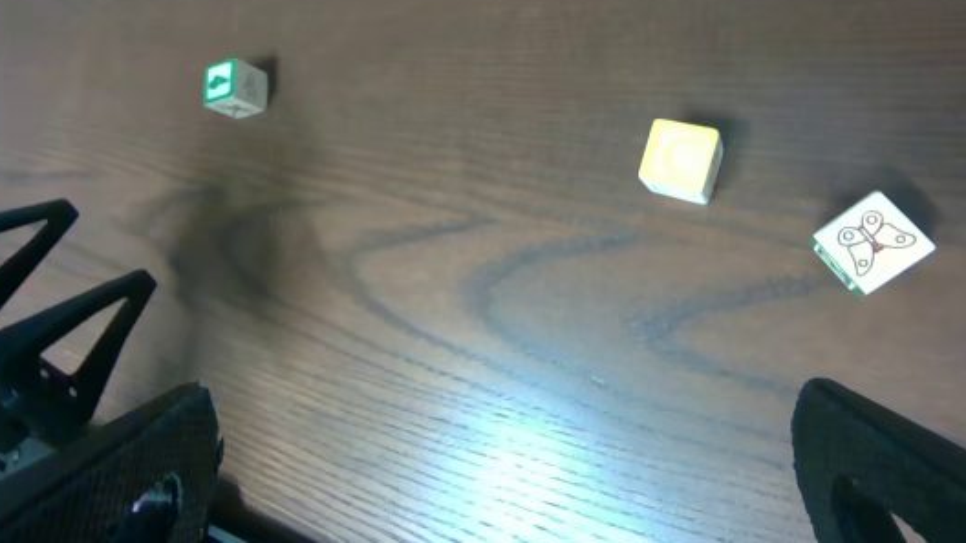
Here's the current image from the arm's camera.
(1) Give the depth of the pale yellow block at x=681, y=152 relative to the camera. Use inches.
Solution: 10.3 in
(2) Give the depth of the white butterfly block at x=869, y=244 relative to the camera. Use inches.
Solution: 9.0 in
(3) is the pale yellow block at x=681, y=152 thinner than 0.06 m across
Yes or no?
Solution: Yes
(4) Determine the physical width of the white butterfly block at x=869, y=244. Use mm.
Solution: 32 mm
